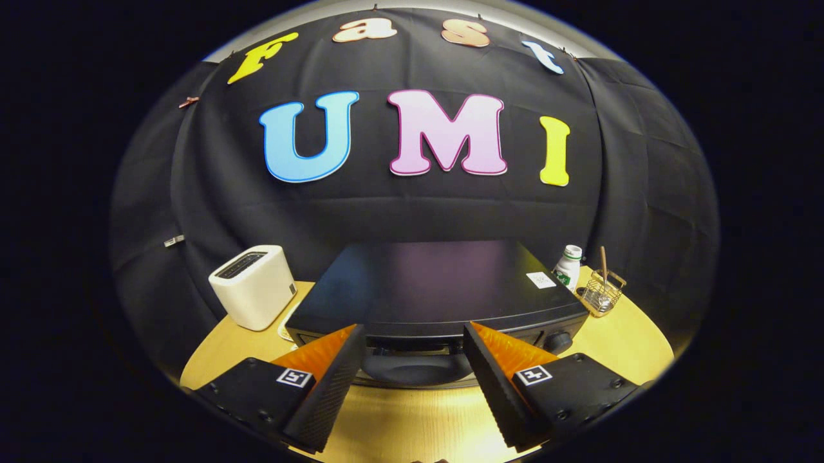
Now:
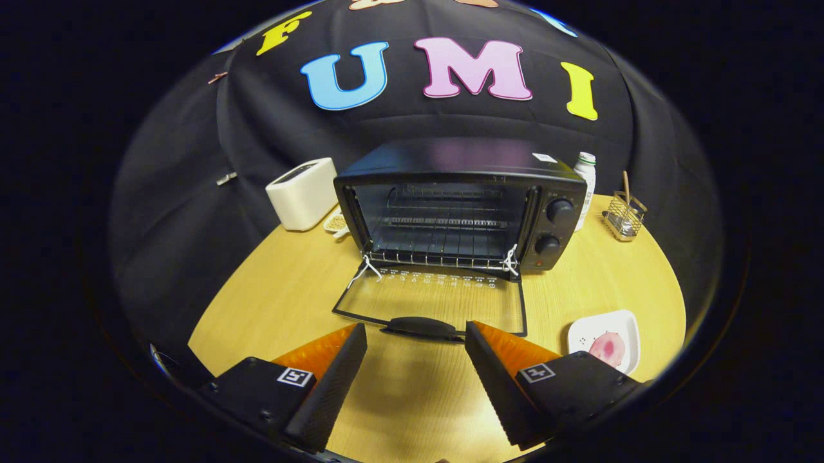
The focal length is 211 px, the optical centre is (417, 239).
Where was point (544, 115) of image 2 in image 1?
[517, 190]
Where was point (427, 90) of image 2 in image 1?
[394, 165]
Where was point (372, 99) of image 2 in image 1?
[331, 173]
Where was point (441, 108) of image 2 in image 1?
[408, 189]
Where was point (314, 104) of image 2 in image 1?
[267, 170]
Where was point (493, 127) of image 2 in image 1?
[462, 210]
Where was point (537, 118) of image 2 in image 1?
[509, 195]
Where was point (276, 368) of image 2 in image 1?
on the gripper
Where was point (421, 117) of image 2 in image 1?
[385, 200]
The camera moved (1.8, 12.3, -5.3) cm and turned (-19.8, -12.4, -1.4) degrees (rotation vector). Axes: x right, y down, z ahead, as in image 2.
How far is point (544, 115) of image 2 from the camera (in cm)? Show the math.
Same point in image 1: (517, 190)
Lens distortion: too large to triangulate
Estimated depth ≈ 48.0 cm
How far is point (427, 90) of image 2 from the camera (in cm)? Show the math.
Same point in image 1: (394, 165)
Lens distortion: too large to triangulate
Estimated depth ≈ 48.5 cm
